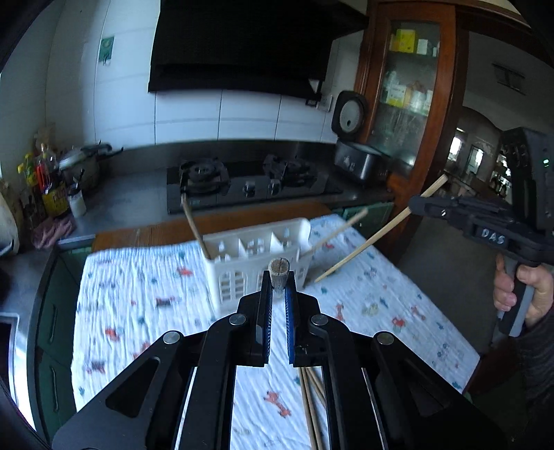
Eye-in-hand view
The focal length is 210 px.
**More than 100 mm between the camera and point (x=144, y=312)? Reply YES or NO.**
YES

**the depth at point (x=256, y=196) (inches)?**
approx. 31.1 in

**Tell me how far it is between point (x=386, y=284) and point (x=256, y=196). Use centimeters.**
approx. 53.8 cm

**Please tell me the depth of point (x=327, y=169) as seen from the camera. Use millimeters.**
approx. 1218 mm

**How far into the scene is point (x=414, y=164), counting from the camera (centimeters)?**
approx. 95.8 cm

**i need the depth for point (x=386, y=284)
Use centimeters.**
approx. 47.7 cm

